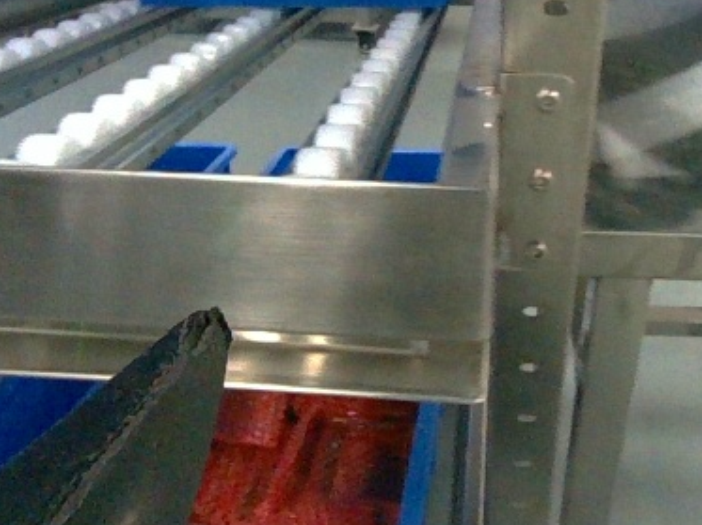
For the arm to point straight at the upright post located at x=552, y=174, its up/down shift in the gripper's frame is 5.4in down.
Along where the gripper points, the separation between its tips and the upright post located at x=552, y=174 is 11.0in.
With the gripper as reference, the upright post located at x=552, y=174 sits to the right.
